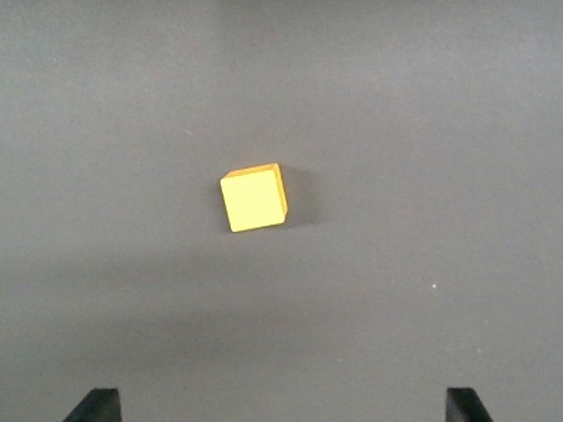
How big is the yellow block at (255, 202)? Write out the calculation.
Real size ≈ 5.5 cm
Opposite edges: (248, 168), (260, 226)
Size in the image = sqrt((260 - 248)^2 + (226 - 168)^2) = 59 px
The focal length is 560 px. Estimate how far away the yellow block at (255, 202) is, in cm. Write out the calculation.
Distance from the camera = focal length * real size / size in the image = 560 * 5.5 / 59 = 52.2 cm
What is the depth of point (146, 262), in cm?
57.0
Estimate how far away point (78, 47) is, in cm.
52.8
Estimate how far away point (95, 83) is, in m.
0.534
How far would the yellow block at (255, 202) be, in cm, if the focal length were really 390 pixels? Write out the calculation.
Distance from the camera = focal length * real size / size in the image = 390 * 5.5 / 59 = 36.4 cm
